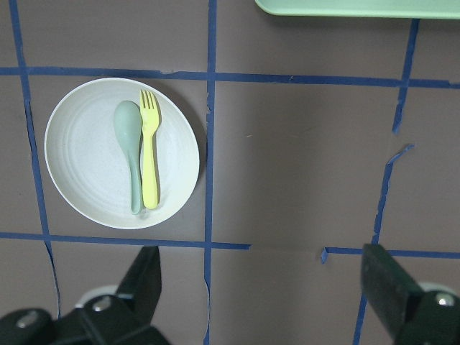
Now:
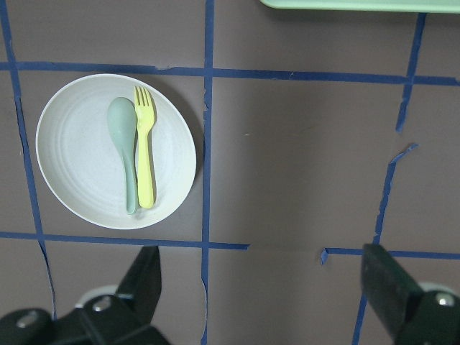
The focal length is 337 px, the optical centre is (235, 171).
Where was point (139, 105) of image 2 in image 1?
[144, 108]
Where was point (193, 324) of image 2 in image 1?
[196, 324]
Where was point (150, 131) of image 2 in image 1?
[155, 133]
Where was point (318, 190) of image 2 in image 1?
[318, 190]
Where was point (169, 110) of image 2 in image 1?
[173, 112]
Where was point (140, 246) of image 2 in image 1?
[141, 246]
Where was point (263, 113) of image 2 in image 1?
[264, 115]
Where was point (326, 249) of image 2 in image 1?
[326, 249]
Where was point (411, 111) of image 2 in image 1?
[407, 113]
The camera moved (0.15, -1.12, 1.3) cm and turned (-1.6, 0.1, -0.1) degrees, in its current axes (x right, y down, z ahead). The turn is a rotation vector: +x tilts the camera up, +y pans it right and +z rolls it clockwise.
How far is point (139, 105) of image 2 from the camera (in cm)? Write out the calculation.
In image 1: (144, 108)
Lens distortion: small
Without the rotation = (144, 108) rotated by (1.6, -0.1, 0.1) degrees = (143, 98)
Parallax in y = 98 - 105 = -7 px, too small to triangulate
Depth ≈ 40.6 cm
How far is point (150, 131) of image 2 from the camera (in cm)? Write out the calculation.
In image 1: (155, 133)
Lens distortion: small
Without the rotation = (155, 133) rotated by (1.6, -0.1, 0.1) degrees = (154, 123)
Parallax in y = 123 - 131 = -8 px, too small to triangulate
Depth ≈ 42.2 cm
